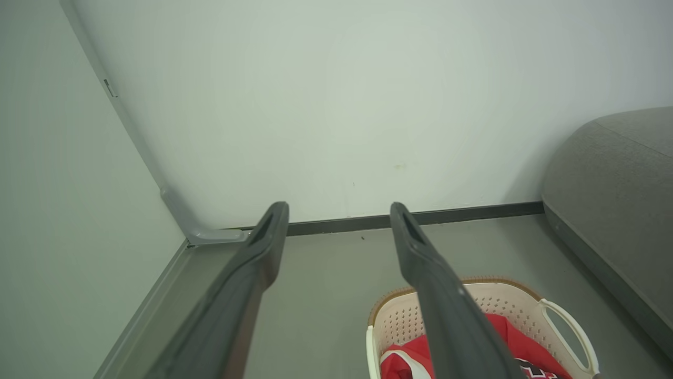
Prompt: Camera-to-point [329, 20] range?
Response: Around 0.476 m.

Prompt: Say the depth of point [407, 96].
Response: Close to 0.558 m.

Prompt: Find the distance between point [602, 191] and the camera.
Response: Its depth is about 0.476 m.

